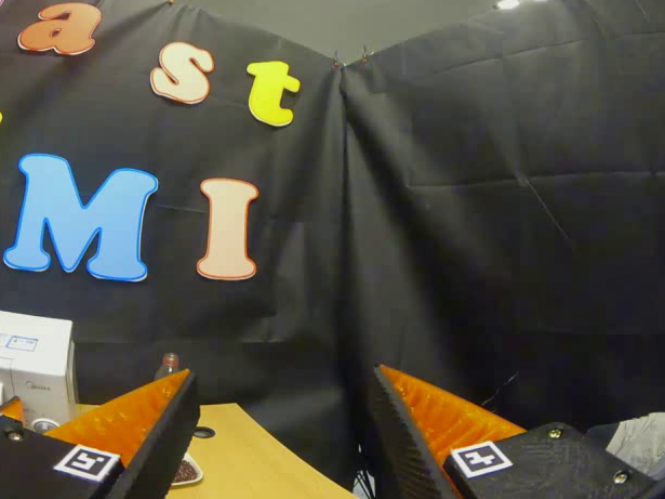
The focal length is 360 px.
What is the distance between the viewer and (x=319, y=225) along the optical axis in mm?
1048

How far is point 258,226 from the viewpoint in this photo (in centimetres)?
94.4

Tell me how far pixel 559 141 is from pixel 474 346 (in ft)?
1.980

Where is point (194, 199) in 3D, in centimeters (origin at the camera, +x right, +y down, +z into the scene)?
(-35.0, -14.2, 82.1)

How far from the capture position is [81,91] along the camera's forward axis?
0.610 m

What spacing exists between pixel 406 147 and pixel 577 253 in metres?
0.599

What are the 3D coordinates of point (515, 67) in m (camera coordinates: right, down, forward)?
(0.523, -0.539, 0.732)

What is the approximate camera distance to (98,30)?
62.0 cm

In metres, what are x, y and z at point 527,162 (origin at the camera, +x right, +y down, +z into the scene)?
(0.482, -0.225, 0.729)

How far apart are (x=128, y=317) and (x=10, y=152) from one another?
0.529m

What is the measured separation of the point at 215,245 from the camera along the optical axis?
2.792ft

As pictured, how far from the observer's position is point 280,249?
0.986 meters

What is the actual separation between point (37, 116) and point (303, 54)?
957 mm

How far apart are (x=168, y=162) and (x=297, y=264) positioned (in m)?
0.488

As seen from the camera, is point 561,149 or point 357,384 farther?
point 357,384

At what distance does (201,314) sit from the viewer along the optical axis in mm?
810

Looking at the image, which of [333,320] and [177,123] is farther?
[333,320]

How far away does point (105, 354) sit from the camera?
24.90 inches

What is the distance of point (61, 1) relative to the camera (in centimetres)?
51.4

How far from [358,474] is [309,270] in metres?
0.850

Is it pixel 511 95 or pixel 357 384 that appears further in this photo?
pixel 357 384
